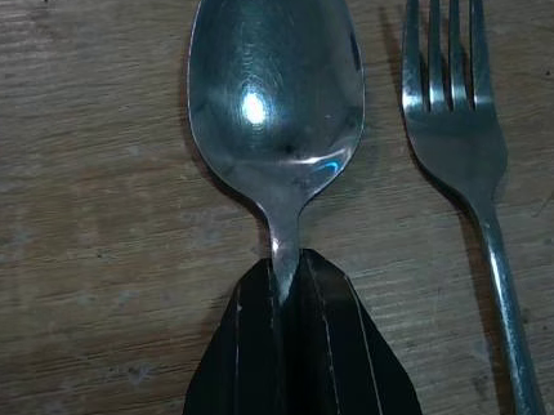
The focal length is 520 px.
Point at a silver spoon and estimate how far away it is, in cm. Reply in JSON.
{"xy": [273, 92], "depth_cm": 11.1}
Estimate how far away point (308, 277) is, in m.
0.093
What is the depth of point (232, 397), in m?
0.070
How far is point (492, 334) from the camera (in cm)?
11.1
